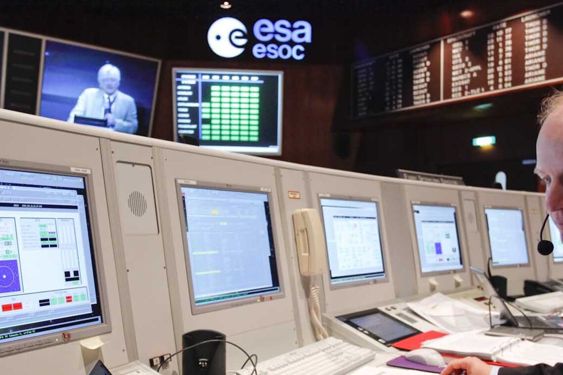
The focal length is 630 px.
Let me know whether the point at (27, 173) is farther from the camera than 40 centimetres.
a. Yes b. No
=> a
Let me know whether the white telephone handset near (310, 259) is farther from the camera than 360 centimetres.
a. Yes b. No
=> b
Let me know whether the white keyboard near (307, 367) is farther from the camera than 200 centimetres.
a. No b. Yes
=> a
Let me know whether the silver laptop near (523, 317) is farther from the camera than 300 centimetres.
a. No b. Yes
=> a
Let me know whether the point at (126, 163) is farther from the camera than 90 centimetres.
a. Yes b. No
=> a
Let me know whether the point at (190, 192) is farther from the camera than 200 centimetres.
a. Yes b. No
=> b
